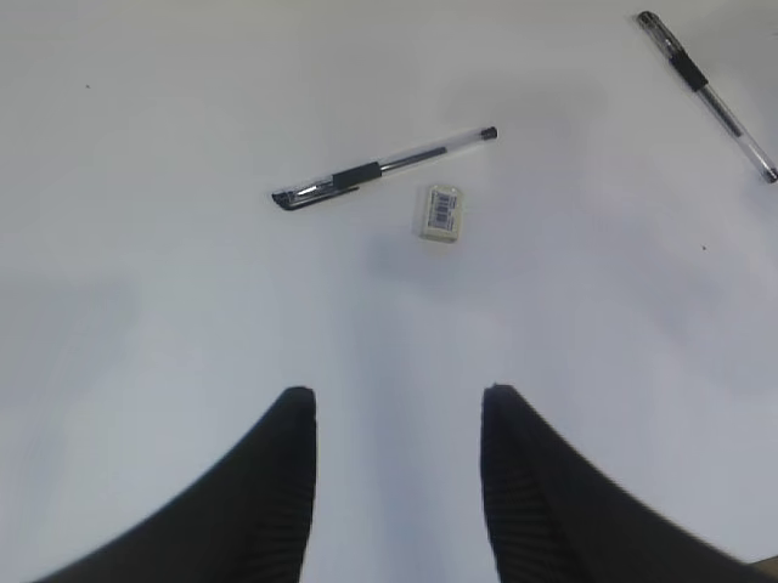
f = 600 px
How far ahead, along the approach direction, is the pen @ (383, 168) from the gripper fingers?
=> 272 mm
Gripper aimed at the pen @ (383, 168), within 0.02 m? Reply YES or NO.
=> YES
